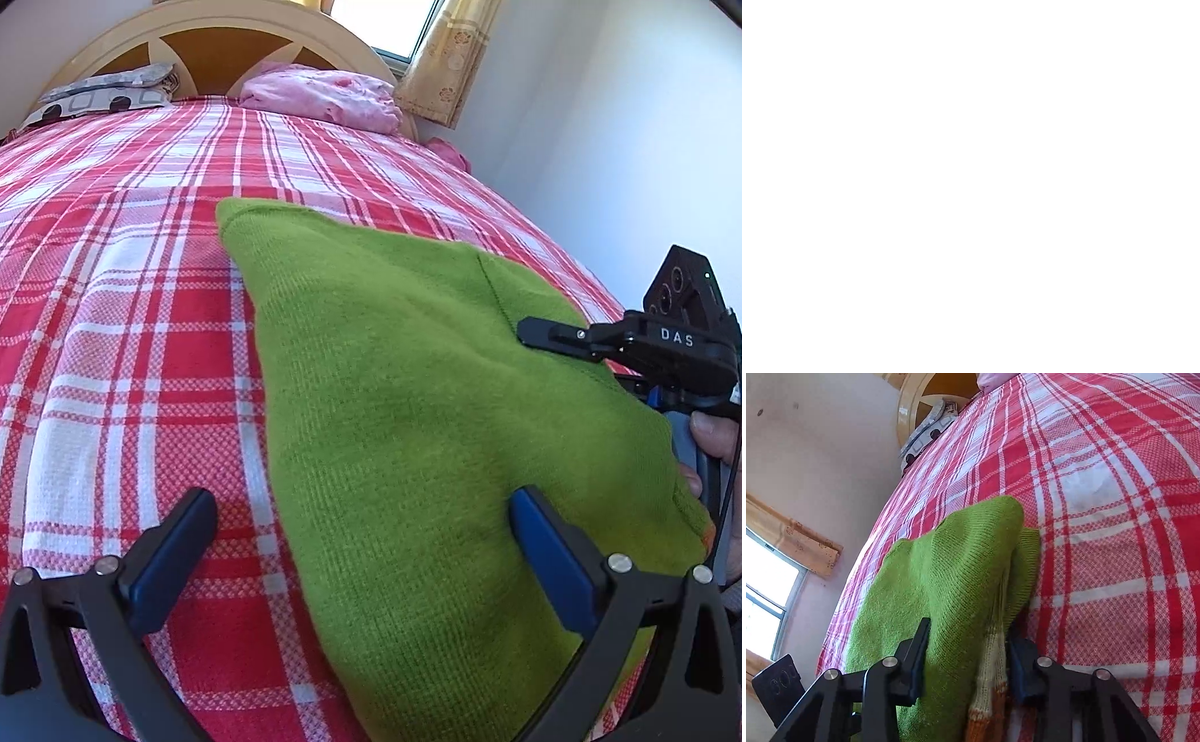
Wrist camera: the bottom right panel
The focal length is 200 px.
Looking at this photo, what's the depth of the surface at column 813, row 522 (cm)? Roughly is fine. Approximately 136 cm
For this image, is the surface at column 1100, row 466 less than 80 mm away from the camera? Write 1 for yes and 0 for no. 0
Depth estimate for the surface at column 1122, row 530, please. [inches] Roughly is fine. Approximately 3 in
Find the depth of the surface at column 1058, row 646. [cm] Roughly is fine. Approximately 9 cm
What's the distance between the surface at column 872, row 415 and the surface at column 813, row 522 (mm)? Approximately 1072 mm
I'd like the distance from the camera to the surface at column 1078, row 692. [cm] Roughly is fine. Approximately 6 cm
